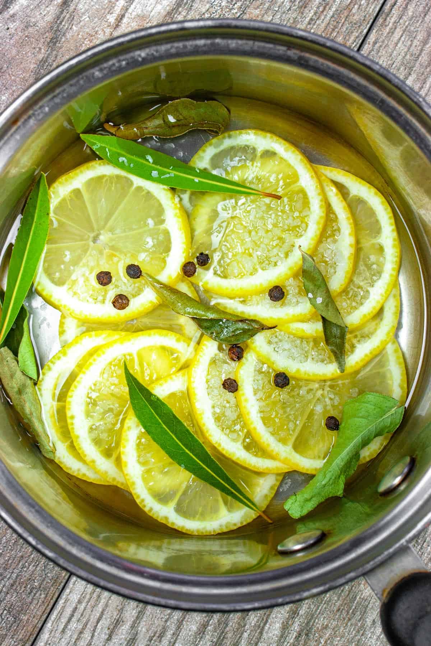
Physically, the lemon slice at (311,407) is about 6 cm in length.
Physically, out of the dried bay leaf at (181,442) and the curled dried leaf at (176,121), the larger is the dried bay leaf.
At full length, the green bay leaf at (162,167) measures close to 7 cm.
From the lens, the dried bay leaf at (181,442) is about 25 cm away.
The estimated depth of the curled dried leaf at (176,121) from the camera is 27 cm.
